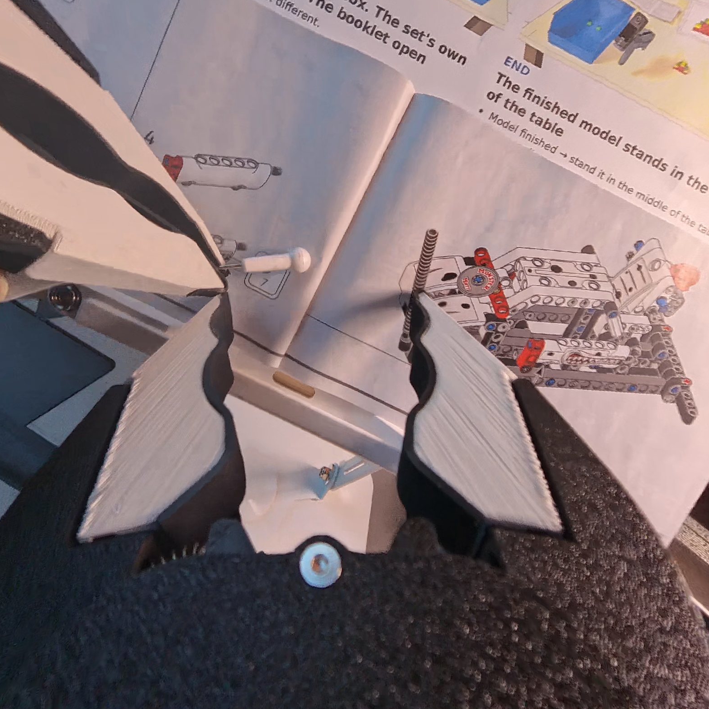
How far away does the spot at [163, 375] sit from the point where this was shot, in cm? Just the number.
8.8
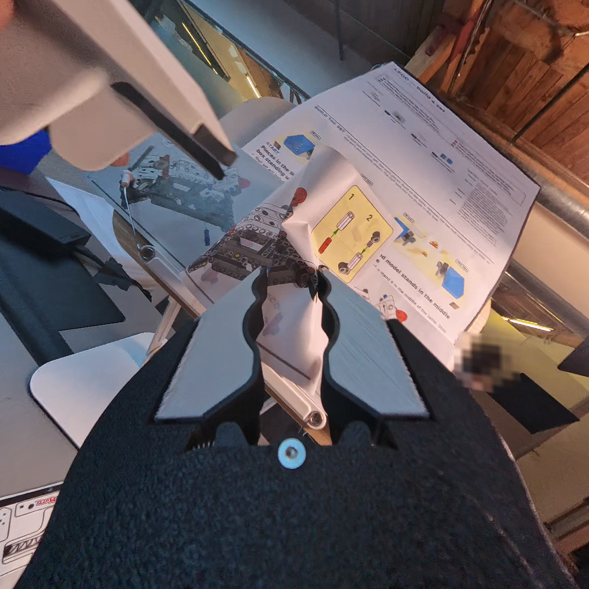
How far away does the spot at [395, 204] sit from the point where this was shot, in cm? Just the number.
26.0
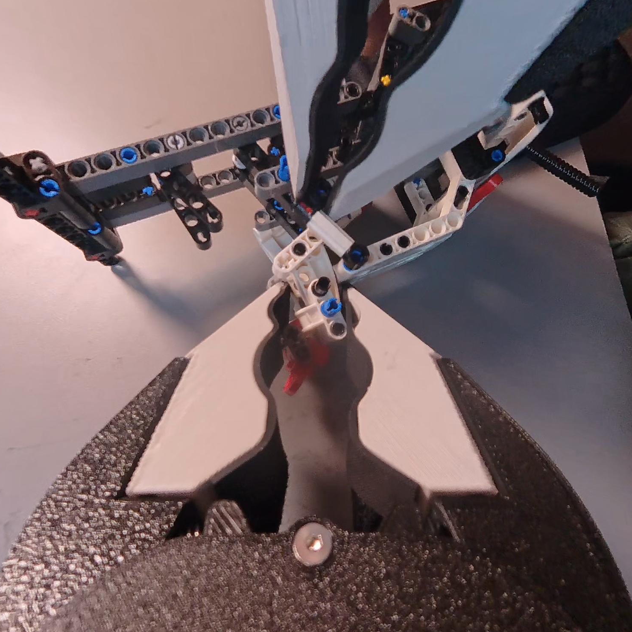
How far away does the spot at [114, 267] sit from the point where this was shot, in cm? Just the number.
17.8
